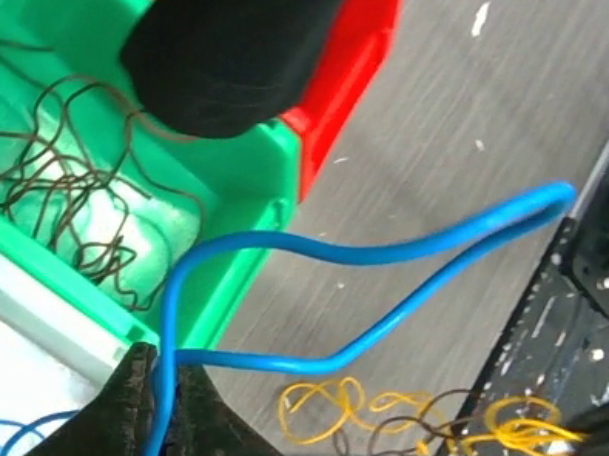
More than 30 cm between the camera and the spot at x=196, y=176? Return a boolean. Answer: true
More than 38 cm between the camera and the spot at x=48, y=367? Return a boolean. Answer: false
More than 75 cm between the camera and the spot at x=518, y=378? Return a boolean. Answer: false
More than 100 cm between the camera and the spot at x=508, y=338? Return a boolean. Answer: false
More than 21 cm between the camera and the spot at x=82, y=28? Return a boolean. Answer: true
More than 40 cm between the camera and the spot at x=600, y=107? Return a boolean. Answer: true
